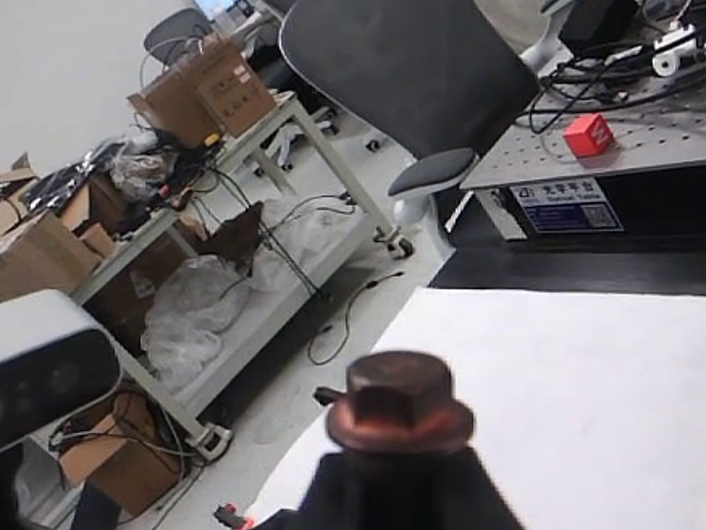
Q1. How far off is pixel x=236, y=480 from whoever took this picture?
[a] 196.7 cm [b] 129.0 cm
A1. a

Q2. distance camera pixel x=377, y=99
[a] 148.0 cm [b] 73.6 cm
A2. a

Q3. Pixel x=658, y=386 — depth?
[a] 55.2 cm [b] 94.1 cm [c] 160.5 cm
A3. a

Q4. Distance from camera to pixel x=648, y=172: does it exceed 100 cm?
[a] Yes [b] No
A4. b

